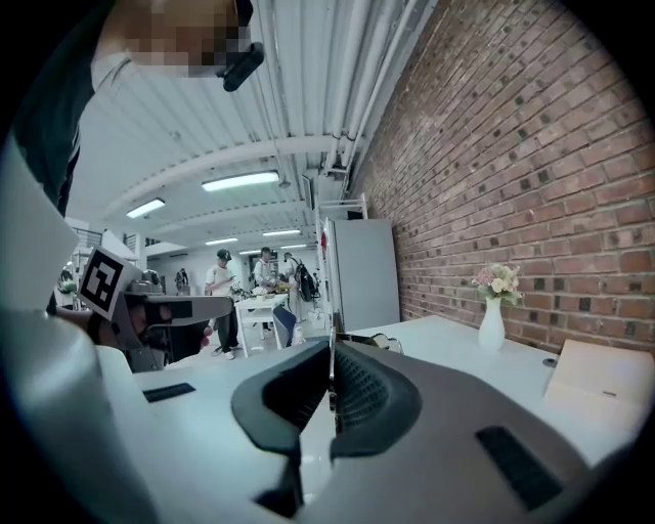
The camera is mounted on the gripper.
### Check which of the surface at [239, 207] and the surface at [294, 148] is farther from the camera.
the surface at [239, 207]

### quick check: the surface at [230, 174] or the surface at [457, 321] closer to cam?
the surface at [457, 321]

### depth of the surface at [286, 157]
around 7.3 ft

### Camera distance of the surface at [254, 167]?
around 7.6 ft

